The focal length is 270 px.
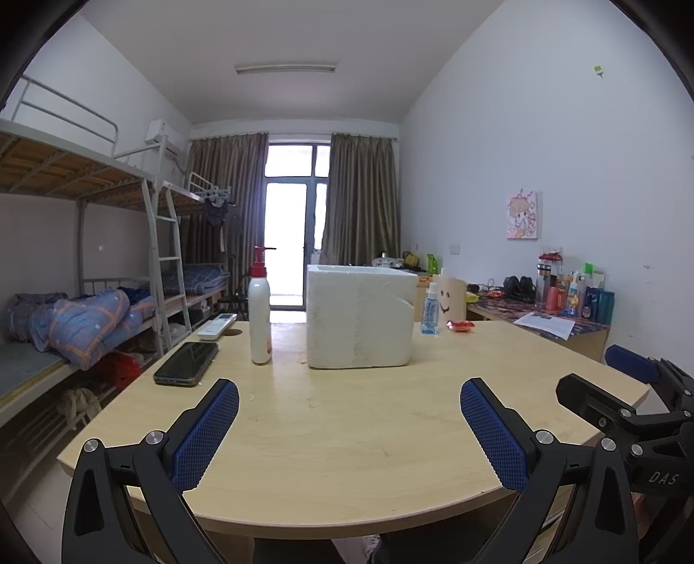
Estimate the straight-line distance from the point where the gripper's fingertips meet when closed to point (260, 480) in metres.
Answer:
0.15

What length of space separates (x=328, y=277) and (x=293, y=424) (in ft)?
0.71

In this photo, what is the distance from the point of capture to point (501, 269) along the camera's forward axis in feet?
5.31

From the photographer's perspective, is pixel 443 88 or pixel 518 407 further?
pixel 443 88

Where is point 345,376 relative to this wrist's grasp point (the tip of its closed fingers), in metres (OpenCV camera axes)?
(-0.006, 0.083, 0.283)

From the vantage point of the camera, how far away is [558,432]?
227 millimetres

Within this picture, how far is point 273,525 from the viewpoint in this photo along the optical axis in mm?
141

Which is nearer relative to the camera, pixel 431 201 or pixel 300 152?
pixel 431 201

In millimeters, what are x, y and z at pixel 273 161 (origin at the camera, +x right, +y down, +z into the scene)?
(-1167, -2170, 3602)

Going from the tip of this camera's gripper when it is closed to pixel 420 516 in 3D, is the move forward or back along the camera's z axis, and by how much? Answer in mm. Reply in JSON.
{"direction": "forward", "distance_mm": 29}

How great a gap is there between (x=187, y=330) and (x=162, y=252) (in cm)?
194.8

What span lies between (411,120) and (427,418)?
3958mm

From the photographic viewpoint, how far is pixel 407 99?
2842 mm

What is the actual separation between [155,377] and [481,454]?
0.44m

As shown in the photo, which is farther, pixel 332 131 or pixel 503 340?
pixel 332 131

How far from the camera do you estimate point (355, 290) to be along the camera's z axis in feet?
1.35

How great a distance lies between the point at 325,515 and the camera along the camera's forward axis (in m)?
0.16

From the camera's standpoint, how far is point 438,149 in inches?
96.26

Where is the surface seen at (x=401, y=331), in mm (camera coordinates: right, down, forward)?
(87, 49, 442)

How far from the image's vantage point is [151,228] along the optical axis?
1372 mm

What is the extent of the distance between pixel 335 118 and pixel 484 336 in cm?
413.3

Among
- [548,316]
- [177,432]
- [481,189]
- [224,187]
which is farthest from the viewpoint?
[224,187]

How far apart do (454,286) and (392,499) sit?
1.12 m

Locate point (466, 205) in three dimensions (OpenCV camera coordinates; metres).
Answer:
(1.006, -0.831, 2.031)

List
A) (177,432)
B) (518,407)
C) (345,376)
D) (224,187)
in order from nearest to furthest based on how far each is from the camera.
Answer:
(177,432)
(518,407)
(345,376)
(224,187)

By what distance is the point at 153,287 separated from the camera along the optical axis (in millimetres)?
1534

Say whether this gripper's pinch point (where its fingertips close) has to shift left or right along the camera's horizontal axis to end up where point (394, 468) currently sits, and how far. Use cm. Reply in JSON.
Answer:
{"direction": "right", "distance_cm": 4.3}
